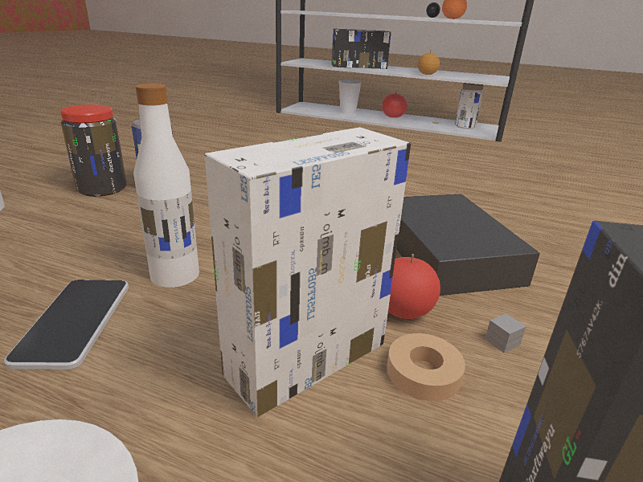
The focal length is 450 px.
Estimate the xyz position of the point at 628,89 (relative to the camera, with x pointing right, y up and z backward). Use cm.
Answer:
(155.3, 76.7, -227.0)

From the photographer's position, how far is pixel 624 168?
1067 mm

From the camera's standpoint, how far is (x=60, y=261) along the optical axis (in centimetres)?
59.0

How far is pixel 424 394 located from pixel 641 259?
25.1 cm

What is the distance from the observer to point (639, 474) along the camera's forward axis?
0.209m

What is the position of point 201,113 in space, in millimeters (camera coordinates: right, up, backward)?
(-371, 394, -1386)

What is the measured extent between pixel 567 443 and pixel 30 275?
23.32 inches

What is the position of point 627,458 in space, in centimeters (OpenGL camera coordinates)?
(14.1, -10.0, -20.6)

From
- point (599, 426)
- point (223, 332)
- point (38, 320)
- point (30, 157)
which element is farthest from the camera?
point (30, 157)

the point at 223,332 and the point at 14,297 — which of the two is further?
the point at 14,297

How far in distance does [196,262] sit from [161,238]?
0.061 meters

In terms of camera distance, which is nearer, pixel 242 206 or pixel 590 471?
pixel 590 471

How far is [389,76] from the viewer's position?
7.594 ft

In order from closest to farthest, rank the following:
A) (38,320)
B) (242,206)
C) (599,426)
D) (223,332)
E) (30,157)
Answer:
(599,426), (242,206), (223,332), (38,320), (30,157)

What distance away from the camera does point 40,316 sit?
0.489 m

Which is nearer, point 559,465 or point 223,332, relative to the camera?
point 559,465

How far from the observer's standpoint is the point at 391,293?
483 mm

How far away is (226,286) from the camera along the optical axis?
0.357 m

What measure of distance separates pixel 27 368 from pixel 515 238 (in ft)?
1.872

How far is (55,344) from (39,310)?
8.2cm

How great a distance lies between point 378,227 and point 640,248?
0.209 metres

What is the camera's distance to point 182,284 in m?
0.553

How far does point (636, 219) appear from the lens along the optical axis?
796 millimetres
